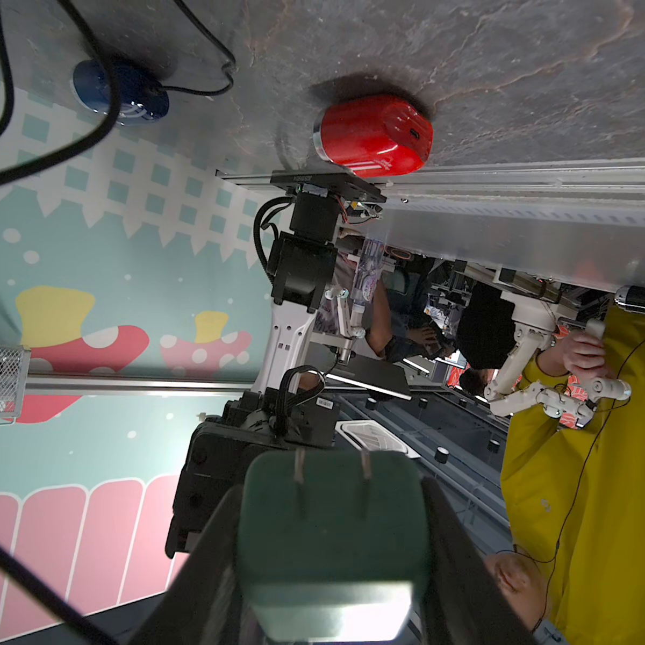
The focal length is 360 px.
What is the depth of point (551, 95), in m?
0.17
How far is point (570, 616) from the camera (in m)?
0.78
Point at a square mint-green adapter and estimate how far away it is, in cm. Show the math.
Location: (334, 529)
Endpoints: (237, 546), (429, 546)
Apparent size = 429 − 237 = 192 px
Physical size ≈ 4.0 cm
Depth = focal length × physical size ÷ apparent size = 360 × 4.0 ÷ 192 = 7.5 cm
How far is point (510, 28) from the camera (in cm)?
13.5
